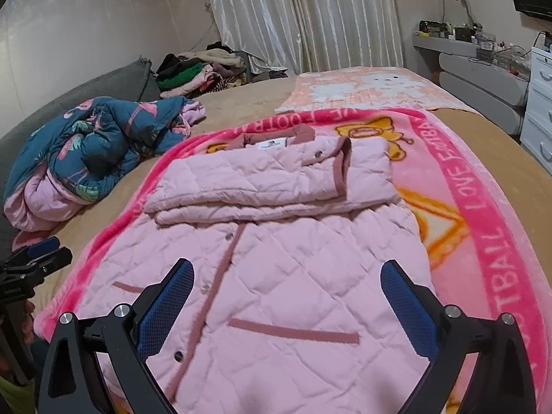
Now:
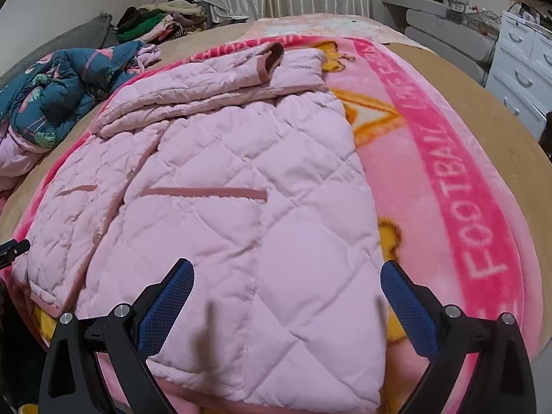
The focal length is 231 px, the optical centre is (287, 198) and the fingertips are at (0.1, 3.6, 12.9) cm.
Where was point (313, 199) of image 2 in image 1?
[398, 341]
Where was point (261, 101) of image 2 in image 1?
[338, 215]
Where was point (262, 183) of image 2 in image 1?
[354, 325]
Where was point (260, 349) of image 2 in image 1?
out of view
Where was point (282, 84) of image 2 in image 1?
[359, 199]
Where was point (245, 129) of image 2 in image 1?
[329, 256]
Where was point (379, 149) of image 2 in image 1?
[449, 271]
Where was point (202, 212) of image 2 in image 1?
[302, 356]
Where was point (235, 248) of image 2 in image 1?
[338, 391]
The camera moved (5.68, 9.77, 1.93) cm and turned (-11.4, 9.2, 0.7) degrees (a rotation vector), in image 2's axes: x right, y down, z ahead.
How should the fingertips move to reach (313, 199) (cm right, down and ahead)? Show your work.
Same point in image 1: (398, 341)
Lens distortion: too large to triangulate
Depth ≈ 19.1 cm
Right of the camera = (x - centre x) · depth / focal length = (313 - 287) · 19.1 / 231 = 2.1 cm
Down from the camera = (y - centre y) · depth / focal length = (199 - 198) · 19.1 / 231 = 0.1 cm
Offset = (right, down, depth) - fingertips = (2.1, 0.1, 19.1) - (0.1, 3.6, 12.9) = (2.0, -3.5, 6.2) cm
Between the fingers? no
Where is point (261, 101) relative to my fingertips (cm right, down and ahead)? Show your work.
Same point in image 1: (338, 215)
Lens distortion: too large to triangulate
Depth ≈ 31.6 cm
Right of the camera ≈ -3.7 cm
Down from the camera ≈ -14.2 cm
Offset = (right, down, depth) - fingertips = (-3.7, -14.2, 31.6) - (0.1, 3.6, 12.9) = (-3.8, -17.8, 18.7) cm
Between the fingers? no
